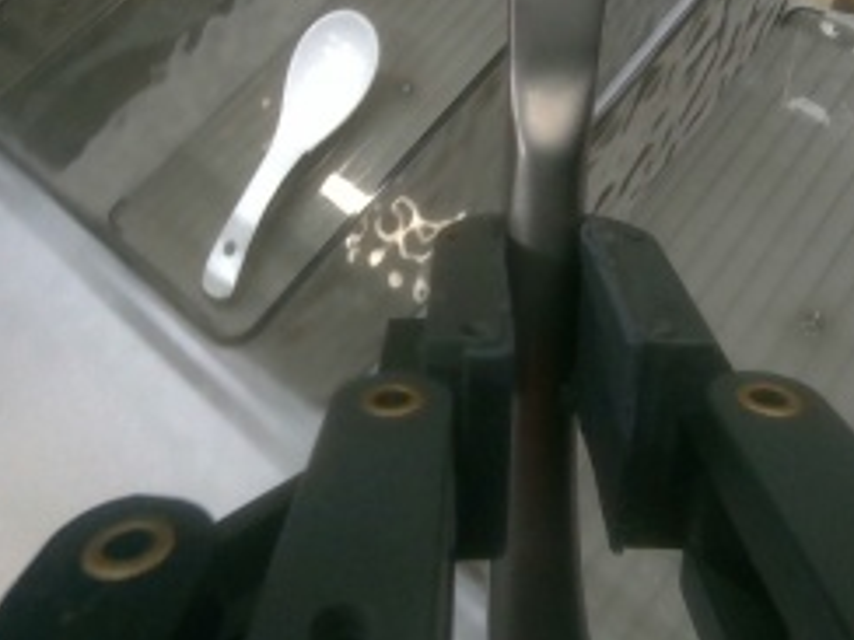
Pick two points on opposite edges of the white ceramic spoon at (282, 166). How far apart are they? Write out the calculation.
Actual size: about 13.5 cm
Edges: (216, 299), (359, 15)
Size in pixels = sqrt((359 - 216)^2 + (299 - 15)^2) = 318 px
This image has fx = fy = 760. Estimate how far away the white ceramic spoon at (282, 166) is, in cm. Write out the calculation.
Distance = focal length * actual size / size in pixels = 760 * 13.5 / 318 = 32.3 cm
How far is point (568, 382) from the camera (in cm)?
9.0
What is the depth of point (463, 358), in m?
0.068
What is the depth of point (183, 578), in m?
0.051
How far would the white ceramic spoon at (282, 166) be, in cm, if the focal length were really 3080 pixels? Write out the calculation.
Distance = focal length * actual size / size in pixels = 3080 * 13.5 / 318 = 130.8 cm
